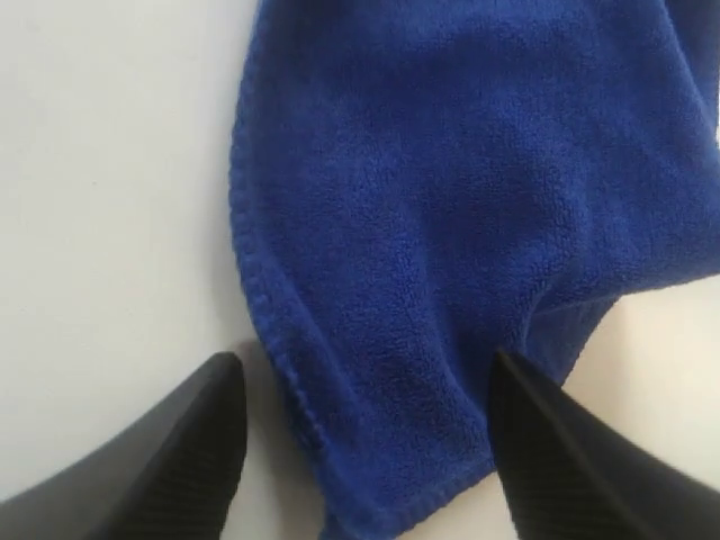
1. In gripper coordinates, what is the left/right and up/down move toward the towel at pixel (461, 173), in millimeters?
The gripper should go 27 mm to the right and 37 mm up.
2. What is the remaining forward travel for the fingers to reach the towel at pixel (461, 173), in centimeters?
About 4.9 cm.
